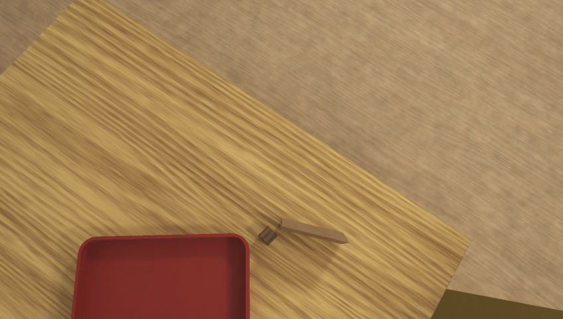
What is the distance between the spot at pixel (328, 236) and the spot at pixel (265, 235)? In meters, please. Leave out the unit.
0.110
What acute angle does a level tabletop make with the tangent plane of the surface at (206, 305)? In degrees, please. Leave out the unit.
0
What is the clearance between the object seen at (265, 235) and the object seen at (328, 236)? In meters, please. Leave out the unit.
0.012
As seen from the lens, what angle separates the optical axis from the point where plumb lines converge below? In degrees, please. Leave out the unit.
15
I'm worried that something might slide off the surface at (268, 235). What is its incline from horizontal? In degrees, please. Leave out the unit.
0
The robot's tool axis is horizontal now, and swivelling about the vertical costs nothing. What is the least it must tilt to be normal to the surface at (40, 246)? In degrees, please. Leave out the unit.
90
